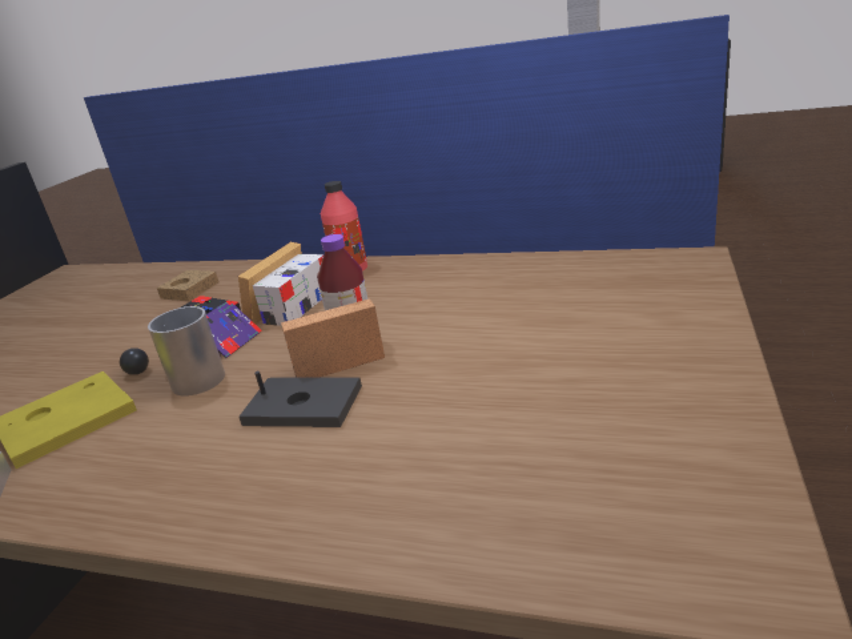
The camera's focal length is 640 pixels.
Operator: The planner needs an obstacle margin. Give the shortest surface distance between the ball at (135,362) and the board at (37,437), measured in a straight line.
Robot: 2 centimeters
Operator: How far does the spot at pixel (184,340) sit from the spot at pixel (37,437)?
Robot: 21 centimeters
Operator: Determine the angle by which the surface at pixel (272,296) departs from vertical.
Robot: 0°
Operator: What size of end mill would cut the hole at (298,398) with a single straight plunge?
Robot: 3 centimeters
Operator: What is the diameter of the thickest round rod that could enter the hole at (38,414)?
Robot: 3 centimeters
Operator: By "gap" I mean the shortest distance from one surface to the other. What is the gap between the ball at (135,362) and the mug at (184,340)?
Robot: 3 centimeters
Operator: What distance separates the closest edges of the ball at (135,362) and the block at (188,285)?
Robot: 23 centimeters
